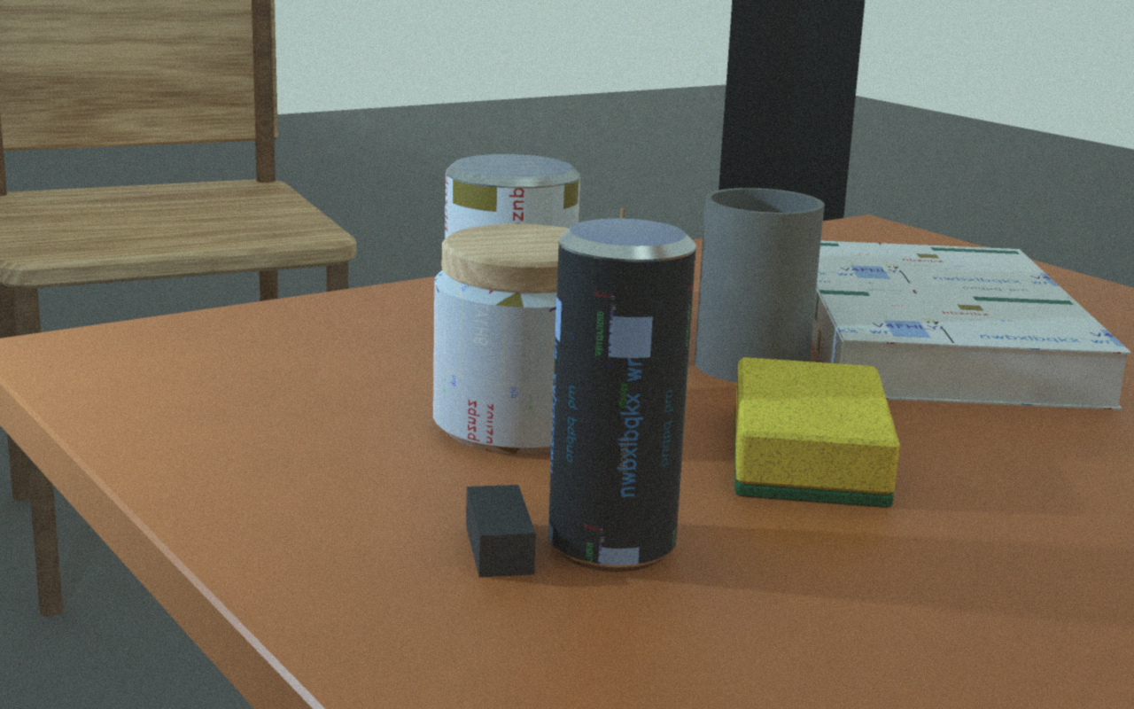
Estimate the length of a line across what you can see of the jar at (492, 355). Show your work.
Real size ≈ 11.3 cm
Edges: (485, 450), (503, 224)
Size in the image = sqrt((503 - 485)^2 + (450 - 224)^2) = 227 px
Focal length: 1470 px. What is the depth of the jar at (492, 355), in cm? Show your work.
Distance from the camera = focal length * real size / size in the image = 1470 * 11.3 / 227 = 73.2 cm
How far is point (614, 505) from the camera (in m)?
0.573
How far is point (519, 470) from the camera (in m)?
0.681
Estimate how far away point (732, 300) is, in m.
0.799
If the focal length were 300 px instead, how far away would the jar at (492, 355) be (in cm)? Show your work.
Distance from the camera = focal length * real size / size in the image = 300 * 11.3 / 227 = 14.9 cm
